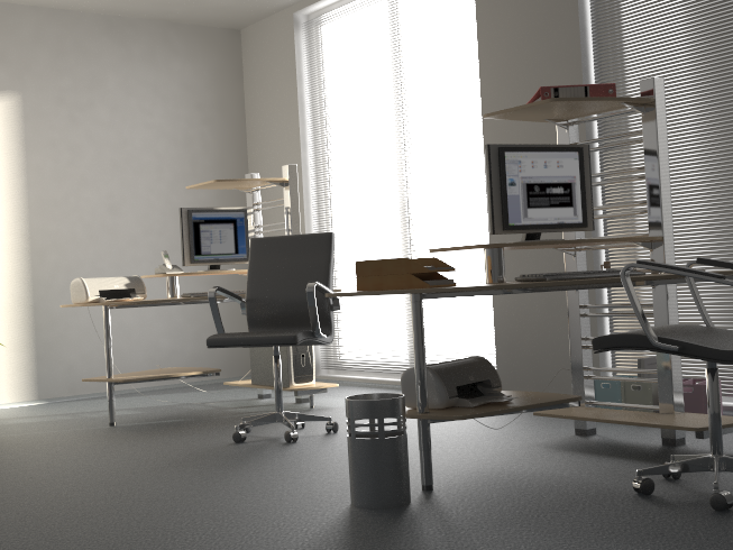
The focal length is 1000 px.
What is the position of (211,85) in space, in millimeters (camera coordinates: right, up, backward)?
(-1303, 1590, -8304)

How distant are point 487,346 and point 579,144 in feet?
7.30

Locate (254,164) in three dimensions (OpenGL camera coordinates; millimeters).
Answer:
(-955, 940, -8417)

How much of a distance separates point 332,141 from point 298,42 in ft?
2.80

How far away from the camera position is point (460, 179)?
21.5 ft

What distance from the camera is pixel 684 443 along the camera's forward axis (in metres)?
4.32

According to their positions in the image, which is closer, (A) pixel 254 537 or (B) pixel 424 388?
(A) pixel 254 537

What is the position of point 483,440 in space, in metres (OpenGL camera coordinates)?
(0.54, -0.77, -4.67)

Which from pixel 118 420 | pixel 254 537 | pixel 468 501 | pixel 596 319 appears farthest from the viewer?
pixel 118 420

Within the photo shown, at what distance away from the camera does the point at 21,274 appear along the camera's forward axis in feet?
23.7

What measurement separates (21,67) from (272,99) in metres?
1.99

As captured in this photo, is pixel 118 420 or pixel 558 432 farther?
pixel 118 420

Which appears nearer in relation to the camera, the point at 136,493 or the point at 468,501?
the point at 468,501

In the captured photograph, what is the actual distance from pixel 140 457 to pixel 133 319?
3266mm

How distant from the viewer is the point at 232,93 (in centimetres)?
843

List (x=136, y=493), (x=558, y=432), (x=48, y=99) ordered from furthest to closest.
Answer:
(x=48, y=99)
(x=558, y=432)
(x=136, y=493)

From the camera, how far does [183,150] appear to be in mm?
8111

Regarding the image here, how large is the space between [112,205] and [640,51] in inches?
165

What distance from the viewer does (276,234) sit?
8186 millimetres

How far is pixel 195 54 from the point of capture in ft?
27.0

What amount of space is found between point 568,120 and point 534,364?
72.9 inches

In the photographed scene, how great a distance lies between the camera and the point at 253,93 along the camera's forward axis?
838 cm

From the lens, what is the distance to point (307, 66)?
793 centimetres
